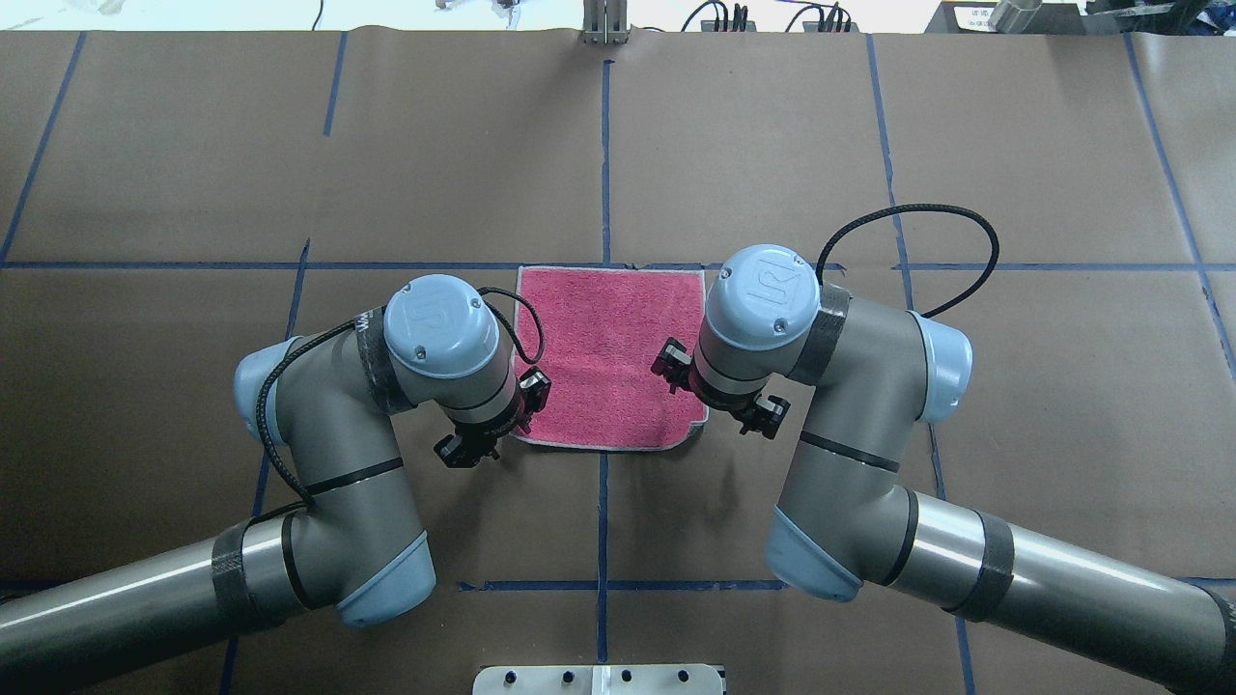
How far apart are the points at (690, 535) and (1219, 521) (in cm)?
61.9
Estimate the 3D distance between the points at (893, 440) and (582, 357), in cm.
44.2
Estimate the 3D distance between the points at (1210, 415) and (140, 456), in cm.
129.7
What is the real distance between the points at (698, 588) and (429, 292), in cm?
46.6
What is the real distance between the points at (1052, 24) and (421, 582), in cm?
124.4
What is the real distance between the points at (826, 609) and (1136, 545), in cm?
37.3
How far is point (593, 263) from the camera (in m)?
0.898
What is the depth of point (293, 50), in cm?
102.6
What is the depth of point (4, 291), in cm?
87.2
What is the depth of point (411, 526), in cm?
51.5
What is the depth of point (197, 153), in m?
0.952
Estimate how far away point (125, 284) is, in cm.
88.7
